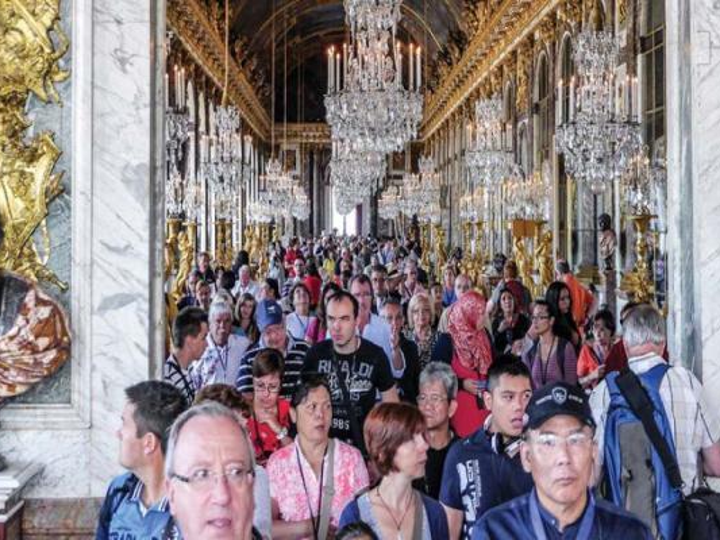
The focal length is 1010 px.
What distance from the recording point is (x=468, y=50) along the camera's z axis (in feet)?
94.6

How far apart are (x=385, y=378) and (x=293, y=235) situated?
46094 millimetres

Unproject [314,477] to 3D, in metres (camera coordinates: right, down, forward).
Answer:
(-0.19, 0.85, 4.15)

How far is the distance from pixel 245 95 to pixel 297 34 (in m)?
12.2

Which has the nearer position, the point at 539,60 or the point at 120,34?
the point at 120,34

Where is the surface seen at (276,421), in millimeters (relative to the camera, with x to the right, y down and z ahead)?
(-444, 806, 5383)

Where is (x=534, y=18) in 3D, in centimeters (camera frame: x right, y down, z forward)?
(337, -487, 1952)

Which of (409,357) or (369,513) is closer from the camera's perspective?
(369,513)

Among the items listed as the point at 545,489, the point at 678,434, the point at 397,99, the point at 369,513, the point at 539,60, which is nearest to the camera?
the point at 545,489

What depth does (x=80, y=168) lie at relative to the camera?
5.20 metres

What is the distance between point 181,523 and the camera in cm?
248

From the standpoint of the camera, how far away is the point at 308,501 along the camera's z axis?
4.10m

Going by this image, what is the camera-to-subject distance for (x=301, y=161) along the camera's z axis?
52464mm

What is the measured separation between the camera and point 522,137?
2226 cm

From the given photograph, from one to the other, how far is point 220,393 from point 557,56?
14665 millimetres

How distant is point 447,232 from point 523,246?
1924cm

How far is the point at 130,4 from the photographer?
17.1 ft

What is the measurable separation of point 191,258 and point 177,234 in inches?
55.8

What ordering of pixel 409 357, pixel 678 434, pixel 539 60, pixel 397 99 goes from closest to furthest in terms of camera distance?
pixel 678 434 → pixel 409 357 → pixel 397 99 → pixel 539 60

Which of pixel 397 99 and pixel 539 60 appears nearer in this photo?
pixel 397 99

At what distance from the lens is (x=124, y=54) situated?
5.21m

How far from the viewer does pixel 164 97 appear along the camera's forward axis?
5468mm

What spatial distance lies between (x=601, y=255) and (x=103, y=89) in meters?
9.77
